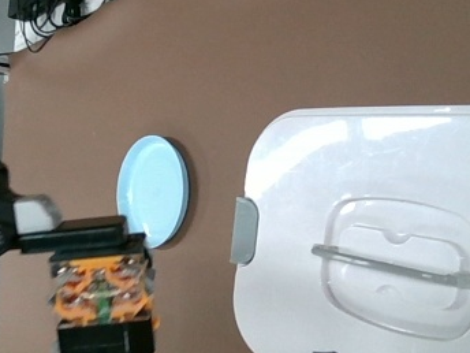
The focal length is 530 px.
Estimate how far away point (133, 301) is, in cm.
18.5
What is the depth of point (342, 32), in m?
0.626
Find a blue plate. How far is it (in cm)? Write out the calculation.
Location: (152, 181)
Edge pixels: (153, 136), (153, 246)
Apparent span = 246 - 136 = 110 px
Real span ≈ 17.9 cm
Depth = focal length * real span / apparent span = 530 * 17.9 / 110 = 86.2 cm
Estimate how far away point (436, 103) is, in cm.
53.3
